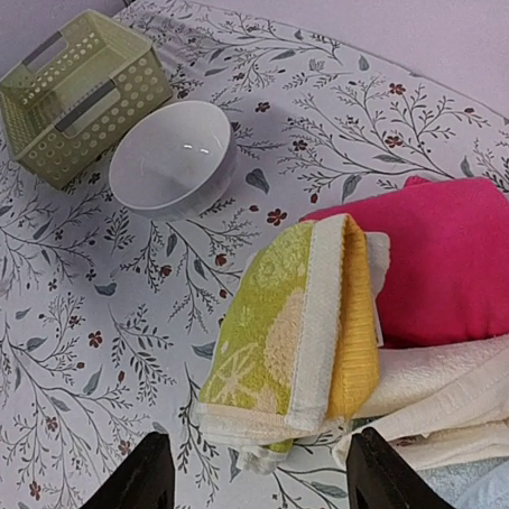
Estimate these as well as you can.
Query: Pushing the pale green basket at column 94, row 98 rightward: does that bring it nearer the image centre?
a: yes
b: no
Result: a
Query: Sorting the image centre and the bright pink towel at column 471, row 264 by x ascending, which comes first, the centre or the object?
a: the centre
b: the object
Result: a
